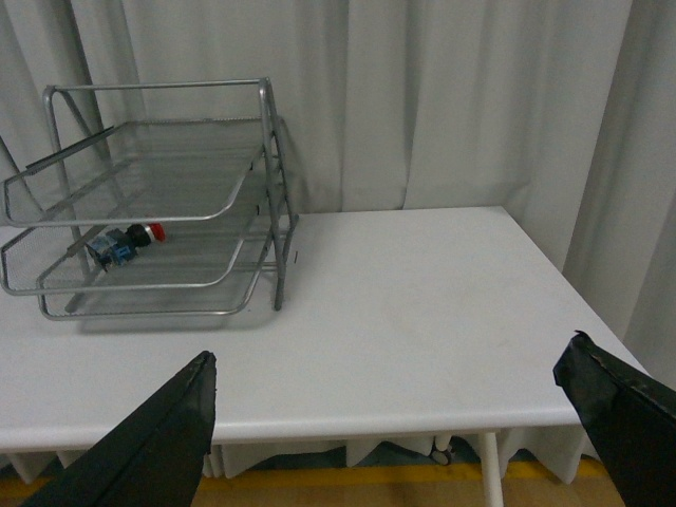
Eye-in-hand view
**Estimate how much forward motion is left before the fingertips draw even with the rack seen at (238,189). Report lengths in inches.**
Close to 13.5 inches.

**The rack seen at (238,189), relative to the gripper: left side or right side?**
Left for the rack seen at (238,189).

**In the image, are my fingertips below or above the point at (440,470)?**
In the image, the fingertips are above the point at (440,470).

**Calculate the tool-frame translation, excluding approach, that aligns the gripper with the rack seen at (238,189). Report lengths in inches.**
It's 4.5 inches left and 3.5 inches down.

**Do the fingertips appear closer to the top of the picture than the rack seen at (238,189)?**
No.

